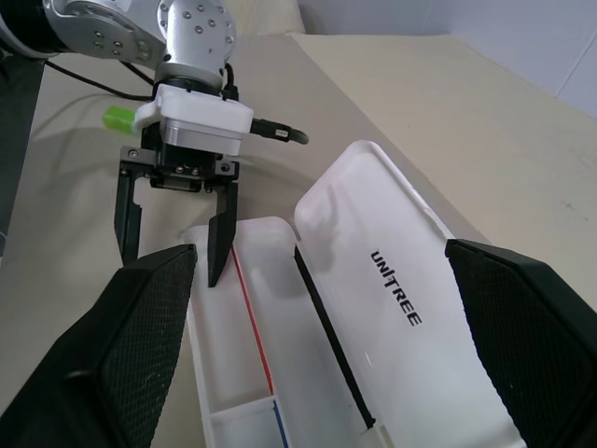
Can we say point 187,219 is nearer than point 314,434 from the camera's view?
No

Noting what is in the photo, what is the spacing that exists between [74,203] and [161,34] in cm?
15.8

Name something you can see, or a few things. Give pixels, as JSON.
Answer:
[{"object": "green marker", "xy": [117, 117]}]

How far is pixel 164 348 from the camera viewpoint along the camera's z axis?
3.04 inches

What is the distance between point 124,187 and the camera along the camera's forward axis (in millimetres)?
229

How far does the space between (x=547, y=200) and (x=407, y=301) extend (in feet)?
1.042

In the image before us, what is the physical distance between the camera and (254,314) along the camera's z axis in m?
0.253

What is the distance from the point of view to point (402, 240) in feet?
0.751

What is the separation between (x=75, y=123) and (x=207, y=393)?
1.082 ft

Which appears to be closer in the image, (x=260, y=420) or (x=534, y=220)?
(x=260, y=420)

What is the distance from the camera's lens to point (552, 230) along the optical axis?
0.384 meters

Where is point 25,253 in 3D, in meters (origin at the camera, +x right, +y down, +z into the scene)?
(-0.194, 0.021, 0.264)

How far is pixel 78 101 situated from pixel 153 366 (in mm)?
447

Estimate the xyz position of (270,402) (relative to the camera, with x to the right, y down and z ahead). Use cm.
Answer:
(-1.3, 10.2, 21.0)

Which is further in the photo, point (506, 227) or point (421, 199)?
point (506, 227)

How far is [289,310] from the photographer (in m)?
0.262

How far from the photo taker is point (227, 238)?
0.256 metres

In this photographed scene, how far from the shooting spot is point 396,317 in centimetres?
21.8
